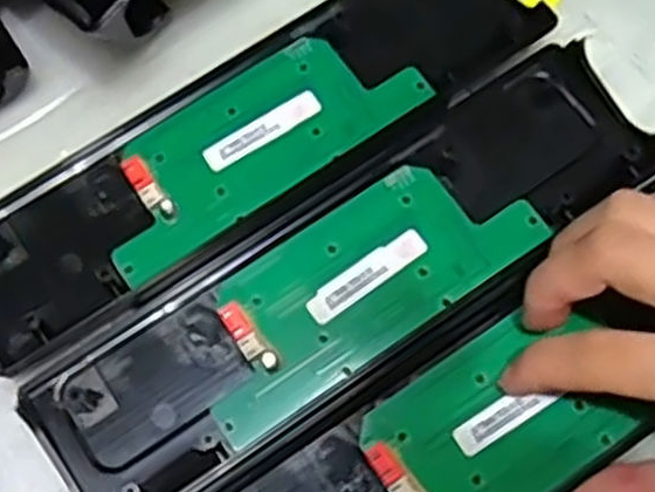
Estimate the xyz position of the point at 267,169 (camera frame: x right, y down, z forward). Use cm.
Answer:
(-2.3, -2.9, 35.1)

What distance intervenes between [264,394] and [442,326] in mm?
68

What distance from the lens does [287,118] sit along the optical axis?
357mm

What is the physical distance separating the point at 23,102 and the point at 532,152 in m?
0.206

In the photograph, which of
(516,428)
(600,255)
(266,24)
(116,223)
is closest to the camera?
(600,255)

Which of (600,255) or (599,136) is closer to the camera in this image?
(600,255)

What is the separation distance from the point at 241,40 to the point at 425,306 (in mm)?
137

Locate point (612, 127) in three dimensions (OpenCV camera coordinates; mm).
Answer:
(110, -46, 360)

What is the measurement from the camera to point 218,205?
0.346m

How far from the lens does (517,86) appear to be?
0.366 metres

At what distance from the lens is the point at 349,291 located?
33.4cm

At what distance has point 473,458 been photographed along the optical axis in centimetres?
31.2

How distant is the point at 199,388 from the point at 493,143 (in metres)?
0.146

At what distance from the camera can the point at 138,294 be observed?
0.334 meters

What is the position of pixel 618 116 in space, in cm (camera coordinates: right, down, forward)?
(11.2, -5.0, 36.0)

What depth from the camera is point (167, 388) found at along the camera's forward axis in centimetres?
33.1

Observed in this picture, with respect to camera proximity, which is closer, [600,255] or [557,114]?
[600,255]

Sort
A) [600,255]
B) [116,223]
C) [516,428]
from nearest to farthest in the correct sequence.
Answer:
1. [600,255]
2. [516,428]
3. [116,223]

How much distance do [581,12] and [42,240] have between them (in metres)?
0.236

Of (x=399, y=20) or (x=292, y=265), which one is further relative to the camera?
(x=399, y=20)

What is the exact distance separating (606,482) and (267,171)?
161 mm

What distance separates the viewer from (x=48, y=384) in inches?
12.97

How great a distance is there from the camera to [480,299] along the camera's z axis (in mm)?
330
